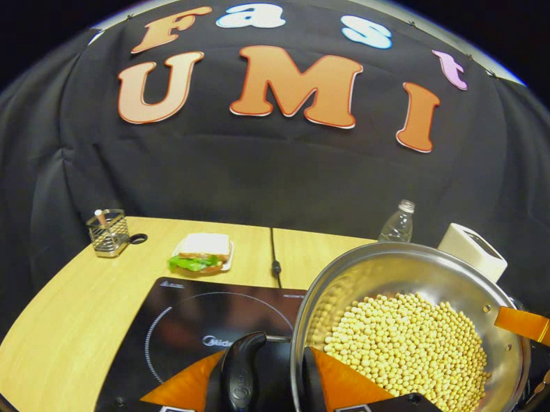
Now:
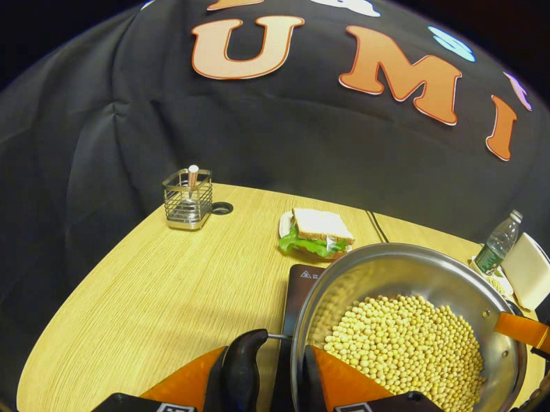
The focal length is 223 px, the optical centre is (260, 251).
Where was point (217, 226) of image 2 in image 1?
[132, 253]
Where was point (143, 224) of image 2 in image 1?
[79, 255]
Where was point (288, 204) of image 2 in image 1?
[194, 230]
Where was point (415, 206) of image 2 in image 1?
[324, 216]
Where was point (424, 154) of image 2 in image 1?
[324, 164]
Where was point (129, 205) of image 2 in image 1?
[79, 238]
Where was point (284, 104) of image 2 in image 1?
[189, 141]
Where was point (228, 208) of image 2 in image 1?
[144, 238]
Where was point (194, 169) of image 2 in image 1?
[103, 211]
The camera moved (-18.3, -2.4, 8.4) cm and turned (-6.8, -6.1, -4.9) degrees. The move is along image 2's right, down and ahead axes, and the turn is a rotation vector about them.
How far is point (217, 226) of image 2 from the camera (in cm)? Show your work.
Match in image 1: (132, 253)
Lens distortion: too large to triangulate
Depth ≈ 44.8 cm
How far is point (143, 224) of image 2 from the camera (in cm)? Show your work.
Match in image 1: (79, 255)
Lens distortion: too large to triangulate
Depth ≈ 42.6 cm
